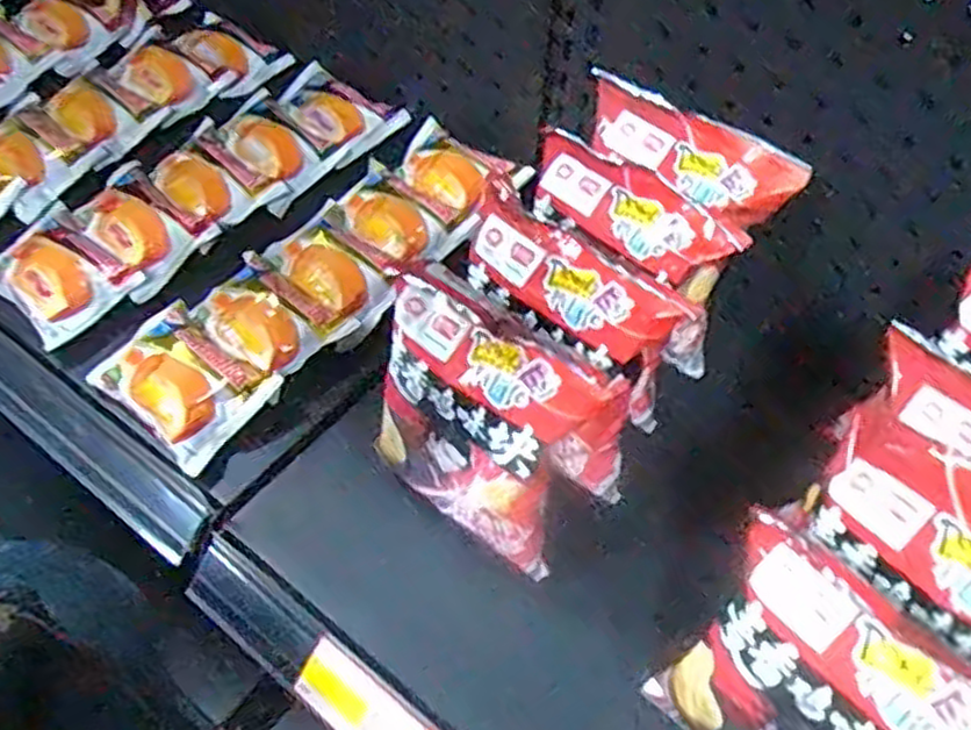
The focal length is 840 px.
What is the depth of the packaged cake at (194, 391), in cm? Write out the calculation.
Opposite edges: (134, 332), (241, 429)
True size ≈ 9.0 cm
Apparent size = √((241 - 134)² + (429 - 332)²) = 144 px
Distance = focal length · true size / apparent size = 840 · 9.0 / 144 = 52.5 cm
